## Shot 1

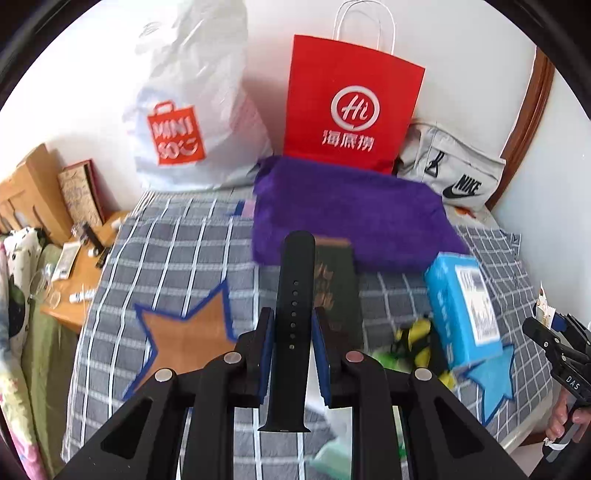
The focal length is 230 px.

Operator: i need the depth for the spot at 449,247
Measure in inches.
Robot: roughly 13.0 in
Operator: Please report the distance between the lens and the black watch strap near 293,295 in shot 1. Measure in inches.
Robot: roughly 4.9 in
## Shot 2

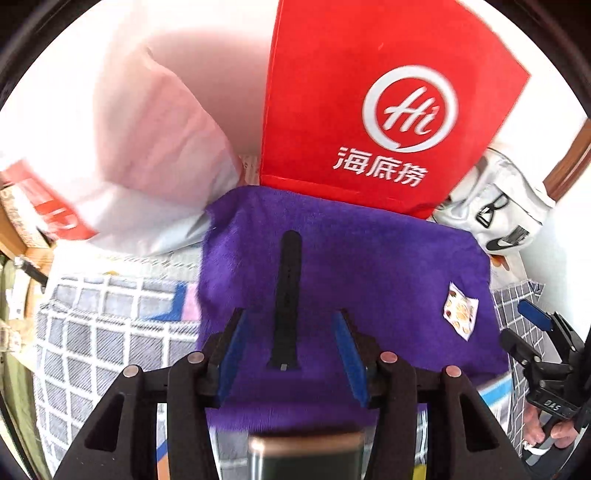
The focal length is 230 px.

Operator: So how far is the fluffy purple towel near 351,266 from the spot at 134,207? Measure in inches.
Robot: roughly 8.0 in
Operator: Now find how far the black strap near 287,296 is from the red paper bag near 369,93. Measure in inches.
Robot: roughly 7.2 in
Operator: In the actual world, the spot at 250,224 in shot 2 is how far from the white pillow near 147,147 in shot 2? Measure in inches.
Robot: roughly 4.6 in
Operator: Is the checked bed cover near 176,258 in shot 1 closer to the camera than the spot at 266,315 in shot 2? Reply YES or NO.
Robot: NO
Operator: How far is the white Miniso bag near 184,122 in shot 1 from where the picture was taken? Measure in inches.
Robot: roughly 9.3 in
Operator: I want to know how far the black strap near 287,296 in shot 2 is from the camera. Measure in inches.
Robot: roughly 8.1 in
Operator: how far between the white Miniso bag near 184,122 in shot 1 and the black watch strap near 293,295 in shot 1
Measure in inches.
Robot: roughly 10.6 in
